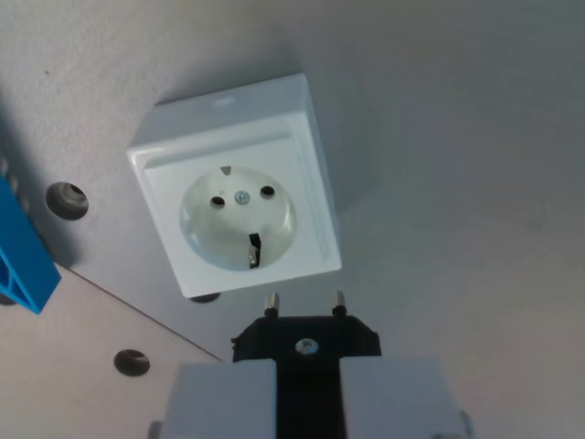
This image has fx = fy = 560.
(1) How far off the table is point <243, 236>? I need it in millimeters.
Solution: Roughly 35 mm
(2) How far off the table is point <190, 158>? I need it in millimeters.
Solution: Roughly 49 mm
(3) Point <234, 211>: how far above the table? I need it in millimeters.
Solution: Roughly 33 mm
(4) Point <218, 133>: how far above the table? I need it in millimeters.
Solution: Roughly 46 mm
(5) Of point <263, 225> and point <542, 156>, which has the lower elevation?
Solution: Point <542, 156>
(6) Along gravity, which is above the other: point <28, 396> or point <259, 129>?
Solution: Point <259, 129>
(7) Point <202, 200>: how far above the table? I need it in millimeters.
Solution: Roughly 37 mm
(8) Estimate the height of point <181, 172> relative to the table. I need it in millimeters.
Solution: Roughly 50 mm
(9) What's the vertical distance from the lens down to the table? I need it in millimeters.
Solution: Roughly 220 mm
